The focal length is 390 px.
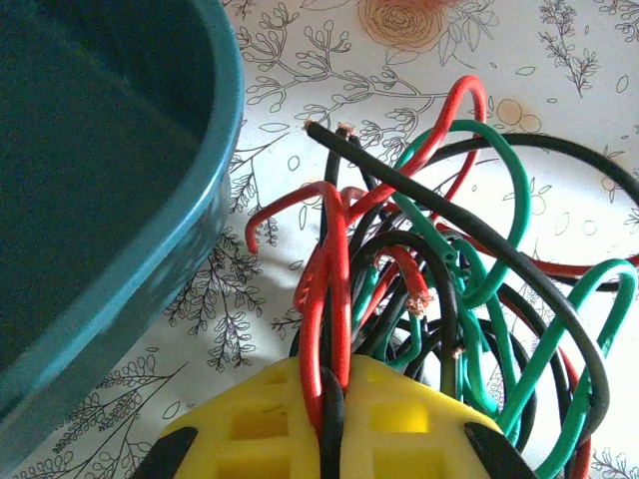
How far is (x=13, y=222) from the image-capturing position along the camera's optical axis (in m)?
0.131

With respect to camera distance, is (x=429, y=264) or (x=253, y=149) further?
(x=253, y=149)

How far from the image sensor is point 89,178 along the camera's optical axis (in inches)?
5.42

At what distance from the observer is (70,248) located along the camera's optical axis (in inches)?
5.14

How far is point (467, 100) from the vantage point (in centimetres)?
16.3

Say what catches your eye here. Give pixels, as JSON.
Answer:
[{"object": "black strand", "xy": [329, 419]}, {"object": "red strand", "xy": [335, 289]}]

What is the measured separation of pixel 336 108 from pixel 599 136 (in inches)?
4.45

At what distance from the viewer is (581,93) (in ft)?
0.557

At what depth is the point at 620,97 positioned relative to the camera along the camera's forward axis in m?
0.171

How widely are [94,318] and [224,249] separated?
72 mm

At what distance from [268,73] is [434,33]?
0.078 metres

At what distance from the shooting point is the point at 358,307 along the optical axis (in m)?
0.099

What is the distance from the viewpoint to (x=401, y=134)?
0.156m

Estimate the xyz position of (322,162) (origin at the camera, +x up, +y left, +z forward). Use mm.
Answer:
(30, 0, 150)

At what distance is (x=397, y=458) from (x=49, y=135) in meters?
0.156

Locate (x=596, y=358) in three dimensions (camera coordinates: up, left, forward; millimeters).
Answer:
(-24, -56, 79)

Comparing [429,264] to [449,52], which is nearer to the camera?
[429,264]

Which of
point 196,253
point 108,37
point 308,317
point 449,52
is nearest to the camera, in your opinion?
point 308,317
